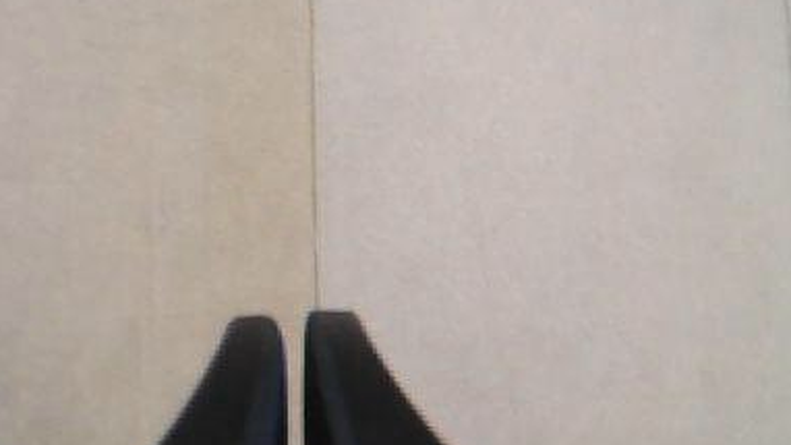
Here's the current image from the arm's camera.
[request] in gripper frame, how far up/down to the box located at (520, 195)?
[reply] The TCP, moving up or down in gripper coordinates to center on the box located at (520, 195), needs to go 5.1 centimetres down.
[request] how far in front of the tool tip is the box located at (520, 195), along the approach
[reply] Ignoring sideways offset, the box located at (520, 195) is ahead of the fingertips along the tool axis by 16.3 centimetres.
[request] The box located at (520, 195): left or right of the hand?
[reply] Relative to the gripper, the box located at (520, 195) is on the right.
